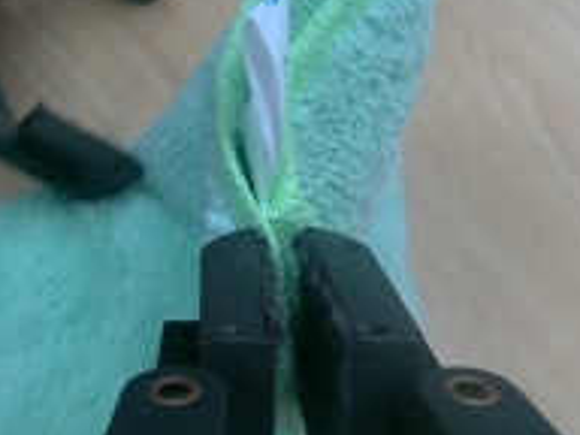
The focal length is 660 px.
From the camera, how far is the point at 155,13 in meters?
0.26

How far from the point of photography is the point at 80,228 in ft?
0.68

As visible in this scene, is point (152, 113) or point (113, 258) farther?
point (152, 113)

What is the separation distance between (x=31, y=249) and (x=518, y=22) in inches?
7.90

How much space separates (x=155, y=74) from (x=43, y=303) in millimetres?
98

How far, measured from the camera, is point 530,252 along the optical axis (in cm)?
21.4

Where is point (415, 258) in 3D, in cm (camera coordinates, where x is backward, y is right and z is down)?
(-21.1, 3.9, 1.3)

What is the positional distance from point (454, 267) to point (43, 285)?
12.8 centimetres

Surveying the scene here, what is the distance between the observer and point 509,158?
23.3cm

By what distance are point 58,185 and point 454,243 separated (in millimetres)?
126

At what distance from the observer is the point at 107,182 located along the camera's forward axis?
0.20 metres

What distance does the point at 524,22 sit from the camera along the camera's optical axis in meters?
0.27

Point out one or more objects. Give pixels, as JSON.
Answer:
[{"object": "white label", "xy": [267, 67]}]

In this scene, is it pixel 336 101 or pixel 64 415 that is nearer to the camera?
pixel 336 101

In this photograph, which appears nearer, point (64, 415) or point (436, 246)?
point (64, 415)

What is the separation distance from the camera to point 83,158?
193mm

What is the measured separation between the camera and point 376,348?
73 millimetres

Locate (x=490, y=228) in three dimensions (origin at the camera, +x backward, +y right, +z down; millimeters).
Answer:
(-218, 64, 4)
